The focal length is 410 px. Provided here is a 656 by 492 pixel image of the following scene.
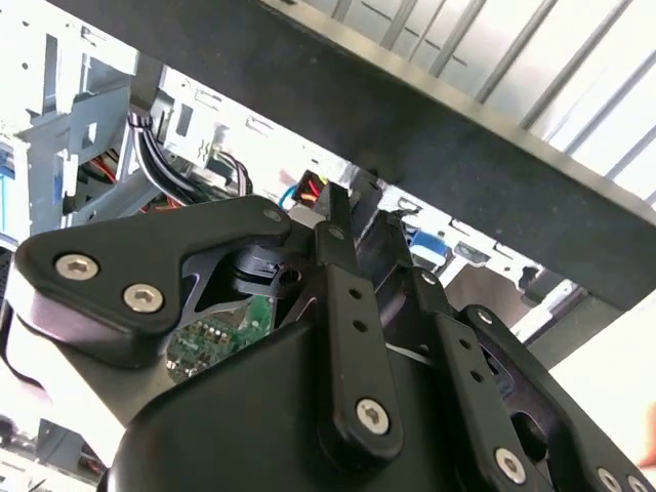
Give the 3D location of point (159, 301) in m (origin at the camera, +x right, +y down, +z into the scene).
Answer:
(-0.030, 0.010, 0.071)

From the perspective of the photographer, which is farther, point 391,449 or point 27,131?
point 27,131

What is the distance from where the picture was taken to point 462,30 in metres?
0.28

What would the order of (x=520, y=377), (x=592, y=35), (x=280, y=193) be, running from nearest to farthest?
(x=520, y=377)
(x=592, y=35)
(x=280, y=193)

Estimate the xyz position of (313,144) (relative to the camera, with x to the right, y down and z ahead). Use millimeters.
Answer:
(-5, -39, 161)

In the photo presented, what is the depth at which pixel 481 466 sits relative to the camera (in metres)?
0.07

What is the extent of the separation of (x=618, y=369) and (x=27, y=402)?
0.50 meters

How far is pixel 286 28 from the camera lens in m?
0.14

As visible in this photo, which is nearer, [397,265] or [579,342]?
[397,265]

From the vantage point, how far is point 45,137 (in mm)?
166

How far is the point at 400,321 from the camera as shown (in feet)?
0.39

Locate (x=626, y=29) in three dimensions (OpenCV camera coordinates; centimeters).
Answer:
(19.7, -14.1, 26.3)

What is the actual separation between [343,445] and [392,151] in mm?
116

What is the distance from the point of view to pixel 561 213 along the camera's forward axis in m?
0.15

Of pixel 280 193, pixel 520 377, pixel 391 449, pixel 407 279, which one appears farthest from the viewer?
pixel 280 193

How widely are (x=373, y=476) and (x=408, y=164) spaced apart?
116 mm

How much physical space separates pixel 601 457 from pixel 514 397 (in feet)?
0.07

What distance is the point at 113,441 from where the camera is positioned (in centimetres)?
6.2

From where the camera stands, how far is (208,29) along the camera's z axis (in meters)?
0.14

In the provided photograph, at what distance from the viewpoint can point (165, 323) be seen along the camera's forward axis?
0.07 m

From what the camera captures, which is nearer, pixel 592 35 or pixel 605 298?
pixel 605 298

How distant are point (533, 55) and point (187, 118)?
244 mm

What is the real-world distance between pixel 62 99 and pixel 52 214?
0.183 feet
